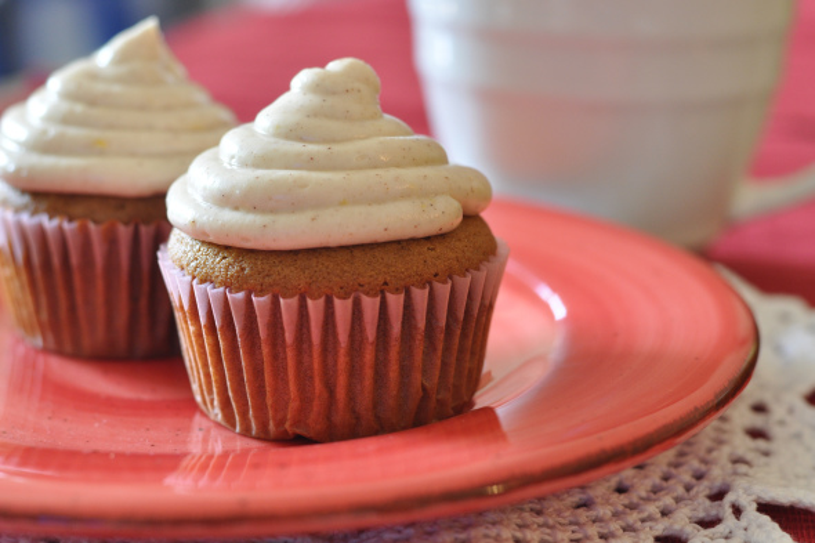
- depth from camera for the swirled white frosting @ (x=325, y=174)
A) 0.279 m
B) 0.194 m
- A
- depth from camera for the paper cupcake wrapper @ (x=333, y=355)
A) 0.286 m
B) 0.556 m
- A
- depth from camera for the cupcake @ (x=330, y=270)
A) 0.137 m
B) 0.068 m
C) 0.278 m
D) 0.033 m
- C
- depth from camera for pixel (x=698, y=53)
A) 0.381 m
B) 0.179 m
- A
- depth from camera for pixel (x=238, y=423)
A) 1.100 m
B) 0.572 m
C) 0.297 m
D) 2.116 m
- C
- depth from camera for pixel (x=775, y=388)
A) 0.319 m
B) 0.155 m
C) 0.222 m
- A
